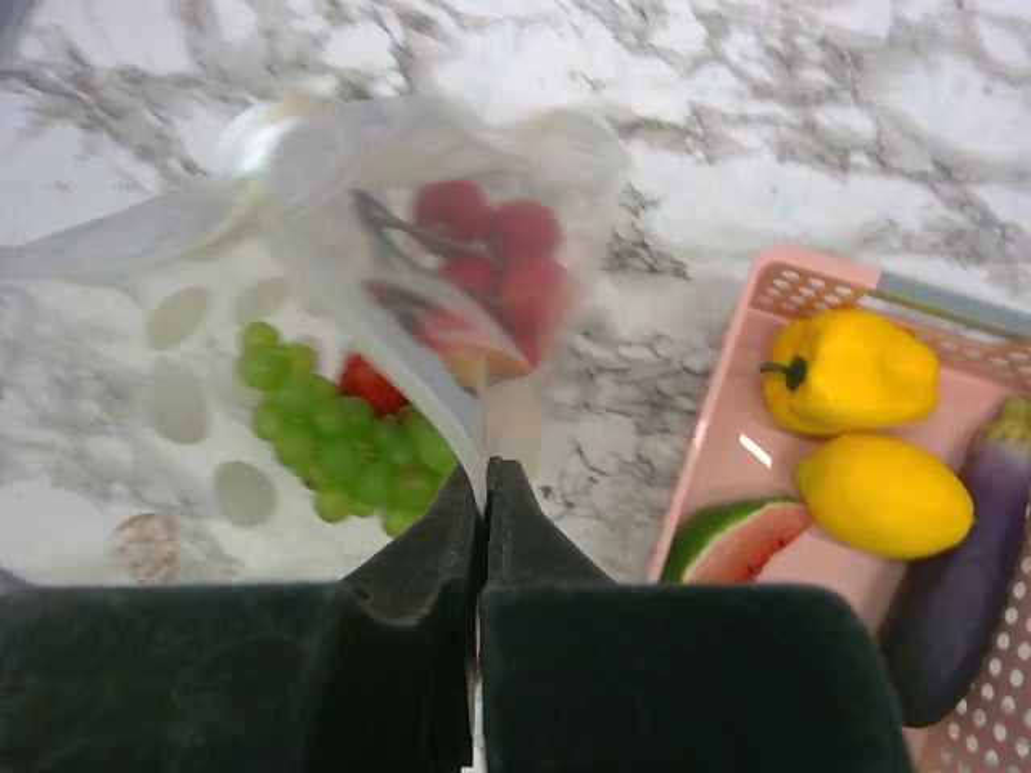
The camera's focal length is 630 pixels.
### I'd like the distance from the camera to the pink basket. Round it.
40 cm.

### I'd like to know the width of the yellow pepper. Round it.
7 cm.

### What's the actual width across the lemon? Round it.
7 cm.

